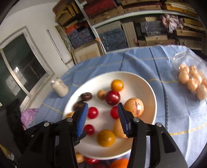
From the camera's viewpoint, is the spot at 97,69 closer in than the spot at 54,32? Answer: yes
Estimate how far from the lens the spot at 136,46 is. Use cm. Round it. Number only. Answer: 103
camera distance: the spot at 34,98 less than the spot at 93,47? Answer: yes
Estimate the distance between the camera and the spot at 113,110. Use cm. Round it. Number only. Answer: 16
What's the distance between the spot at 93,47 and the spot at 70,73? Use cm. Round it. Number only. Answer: 82
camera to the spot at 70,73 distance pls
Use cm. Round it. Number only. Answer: 55
